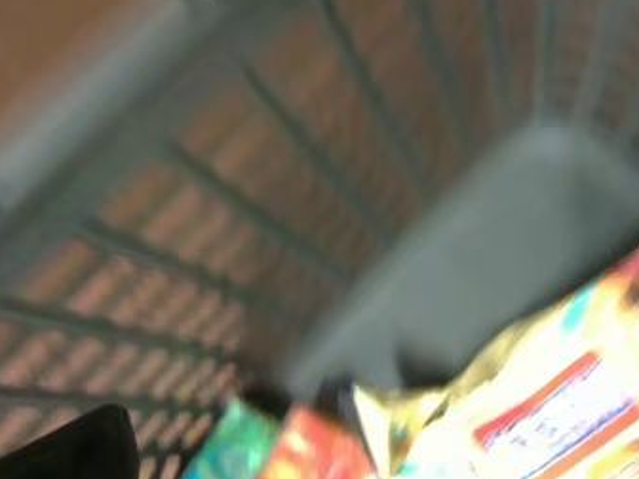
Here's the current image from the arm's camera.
[request] In this picture, how far from the camera is the packet at <556, 426> in m? Return JSON.
[reply] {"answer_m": 0.311}
[request] Could you check if the spot at pixel <48, 280> is closer to the camera than 0.1 m? Return JSON.
[reply] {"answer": false}
[request] I want to know how far the spot at pixel <193, 44> is from the camera. Report lengths in m. Return JSON.
[reply] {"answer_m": 0.190}
[request] How far apart, point to point, are the packet at <556, 426> and the spot at pixel <48, 280> in m? Return JSON.
[reply] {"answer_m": 0.245}
[request] Would you say the spot at pixel <215, 358> lies more than 0.1 m from where the camera is? Return JSON.
[reply] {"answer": true}
[request] From the camera, how far is the spot at pixel <84, 356> in m? Return JSON.
[reply] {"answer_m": 0.262}
[request] If I drew a straight line from the spot at pixel <193, 44> to the spot at pixel <208, 267>, how long would it be in m? Return JSON.
[reply] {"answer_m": 0.108}
